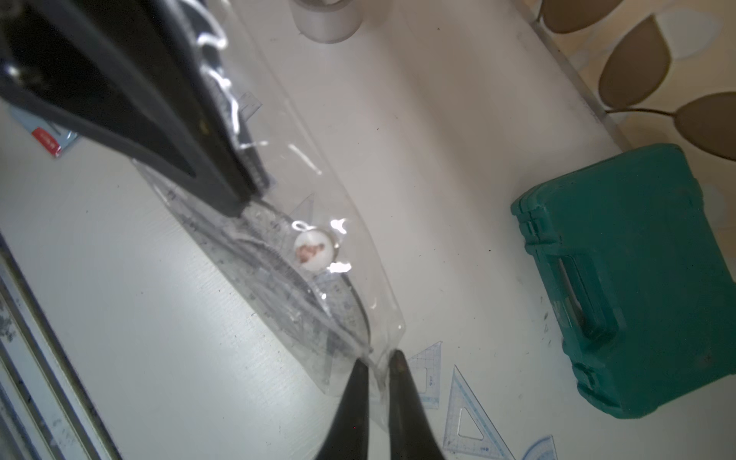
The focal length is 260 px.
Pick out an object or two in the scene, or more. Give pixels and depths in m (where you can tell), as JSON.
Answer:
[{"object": "white snap", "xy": [314, 248]}, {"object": "green case", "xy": [638, 278], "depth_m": 0.275}]

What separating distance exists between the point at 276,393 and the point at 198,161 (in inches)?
12.22

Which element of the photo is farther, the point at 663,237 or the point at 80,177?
the point at 80,177

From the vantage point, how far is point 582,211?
0.28 metres

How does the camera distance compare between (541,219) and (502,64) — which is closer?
(541,219)

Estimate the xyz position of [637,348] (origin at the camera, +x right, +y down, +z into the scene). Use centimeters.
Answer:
(27.4, 12.0, 26.8)

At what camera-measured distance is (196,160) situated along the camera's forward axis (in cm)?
7.2

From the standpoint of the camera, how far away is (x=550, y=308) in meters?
0.32

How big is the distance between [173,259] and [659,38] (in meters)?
0.61

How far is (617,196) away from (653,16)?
189 mm

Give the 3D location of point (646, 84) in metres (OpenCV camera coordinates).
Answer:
(0.340, -0.163, 0.320)

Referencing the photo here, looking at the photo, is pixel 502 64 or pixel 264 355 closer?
pixel 264 355

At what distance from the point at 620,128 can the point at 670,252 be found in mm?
179

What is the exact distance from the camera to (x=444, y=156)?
340 millimetres

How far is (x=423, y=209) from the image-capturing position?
331mm

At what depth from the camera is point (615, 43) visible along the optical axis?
0.32m

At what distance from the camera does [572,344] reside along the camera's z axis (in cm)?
29.1

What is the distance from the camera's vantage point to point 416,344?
0.31 m
